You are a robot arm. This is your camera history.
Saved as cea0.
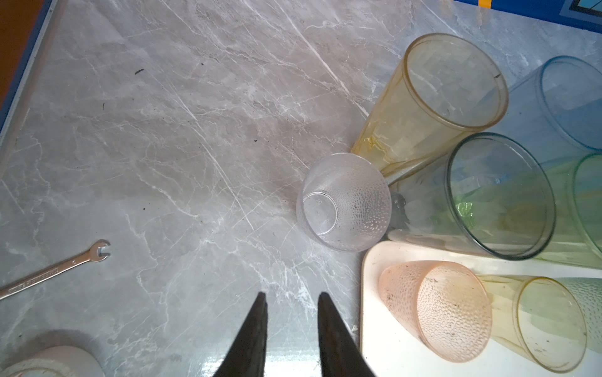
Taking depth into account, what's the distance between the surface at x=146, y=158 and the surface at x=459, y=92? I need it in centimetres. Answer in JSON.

{"value_cm": 33.5}

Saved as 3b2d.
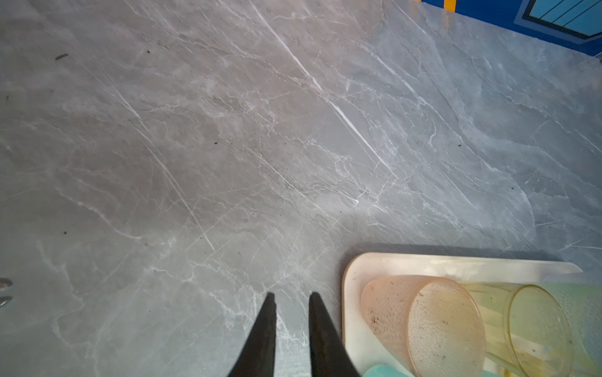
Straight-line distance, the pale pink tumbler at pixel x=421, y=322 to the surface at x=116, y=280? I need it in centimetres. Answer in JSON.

{"value_cm": 28.8}

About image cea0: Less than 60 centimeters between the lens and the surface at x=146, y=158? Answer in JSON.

{"value": true}

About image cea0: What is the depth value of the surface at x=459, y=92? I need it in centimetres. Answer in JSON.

{"value_cm": 19.0}

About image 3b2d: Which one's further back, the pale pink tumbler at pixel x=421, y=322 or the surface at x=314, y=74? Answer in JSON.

{"value": "surface at x=314, y=74"}

